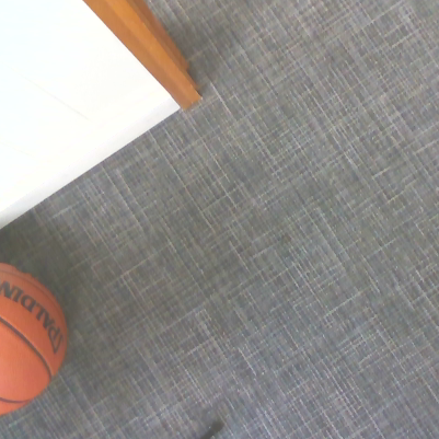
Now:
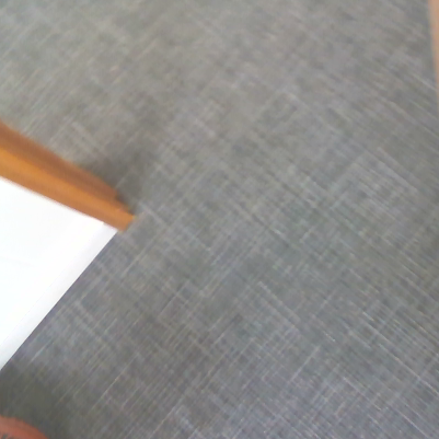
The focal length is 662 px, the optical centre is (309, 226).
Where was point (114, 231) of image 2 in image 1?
[177, 107]
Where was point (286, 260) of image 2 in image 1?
[351, 193]
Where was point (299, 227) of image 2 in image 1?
[374, 163]
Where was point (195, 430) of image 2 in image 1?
[211, 338]
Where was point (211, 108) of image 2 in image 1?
[315, 4]
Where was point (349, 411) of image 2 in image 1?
[373, 364]
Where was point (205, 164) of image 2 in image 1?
[292, 64]
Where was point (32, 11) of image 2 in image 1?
out of view
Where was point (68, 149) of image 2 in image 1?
[146, 0]
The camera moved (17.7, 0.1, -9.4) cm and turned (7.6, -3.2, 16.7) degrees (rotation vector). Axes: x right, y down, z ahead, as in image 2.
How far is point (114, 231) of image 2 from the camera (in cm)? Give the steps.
Same point in image 1: (177, 107)
Lens distortion: small
Corrected for the turn = (177, 107) rotated by (-7.6, 3.2, -16.7) degrees = (200, 232)
Disparity in x = 200 - 114 = 86 px
Pixels from centre = 200 - 309 = -109 px
Depth = (focal length · move right - pixels from centre · move ahead) / disparity = (662 · 17.7 - (-109) · (-9.4)) / 86 = (11717.4 - 1024.6) / 86 = 10692.8 / 86 = 124.3 cm
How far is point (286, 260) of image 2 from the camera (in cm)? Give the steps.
Same point in image 1: (351, 193)
Lens distortion: small
Corrected for the turn = (351, 193) rotated by (-7.6, 3.2, -16.7) degrees = (389, 264)
Disparity in x = 389 - 286 = 103 px
Pixels from centre = 389 - 309 = 80 px
Depth = (focal length · move right - pixels from centre · move ahead) / disparity = (662 · 17.7 - 80 · (-9.4)) / 103 = (11717.4 - (-752)) / 103 = 12469.4 / 103 = 121.1 cm
